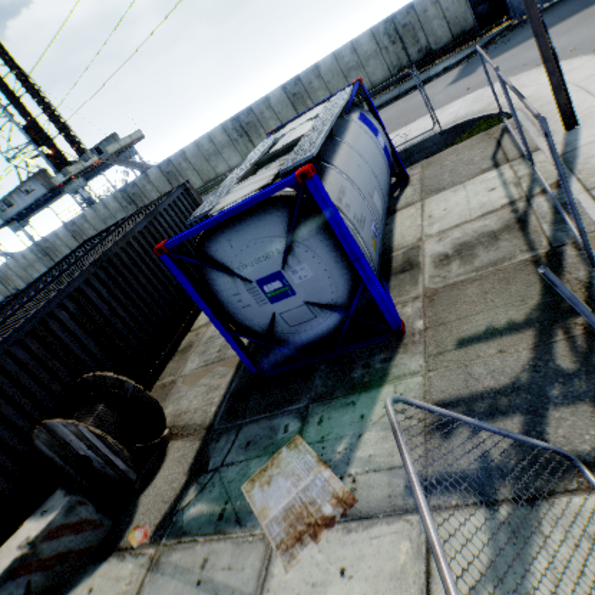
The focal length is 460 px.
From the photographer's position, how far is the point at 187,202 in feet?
46.9

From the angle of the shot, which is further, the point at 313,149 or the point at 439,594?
the point at 313,149

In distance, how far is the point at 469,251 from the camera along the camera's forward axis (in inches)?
319

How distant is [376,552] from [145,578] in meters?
3.31

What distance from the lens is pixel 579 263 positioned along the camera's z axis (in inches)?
250

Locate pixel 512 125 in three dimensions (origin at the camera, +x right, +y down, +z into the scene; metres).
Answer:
(5.60, -4.51, 11.71)

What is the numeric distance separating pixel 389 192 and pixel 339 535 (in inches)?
308

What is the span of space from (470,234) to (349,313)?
308cm

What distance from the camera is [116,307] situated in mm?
10711

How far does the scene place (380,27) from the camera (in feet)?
81.4

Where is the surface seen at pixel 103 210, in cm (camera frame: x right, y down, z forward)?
(-1522, -700, 3597)

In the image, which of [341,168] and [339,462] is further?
[341,168]

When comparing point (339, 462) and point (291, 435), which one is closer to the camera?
point (339, 462)

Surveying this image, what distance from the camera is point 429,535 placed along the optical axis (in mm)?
2751

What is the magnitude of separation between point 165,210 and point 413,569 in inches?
451

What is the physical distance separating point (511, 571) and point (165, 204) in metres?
12.1

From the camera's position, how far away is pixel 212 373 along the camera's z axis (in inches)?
383

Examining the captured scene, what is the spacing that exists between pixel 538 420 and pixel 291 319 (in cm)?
390

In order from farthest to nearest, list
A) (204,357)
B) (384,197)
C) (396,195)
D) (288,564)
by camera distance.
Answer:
(396,195) → (204,357) → (384,197) → (288,564)

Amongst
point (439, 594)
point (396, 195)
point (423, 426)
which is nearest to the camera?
point (439, 594)

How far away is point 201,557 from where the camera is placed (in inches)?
233

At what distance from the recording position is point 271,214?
673 cm

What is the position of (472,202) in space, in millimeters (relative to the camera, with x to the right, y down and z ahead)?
(3670, -2012, 9506)
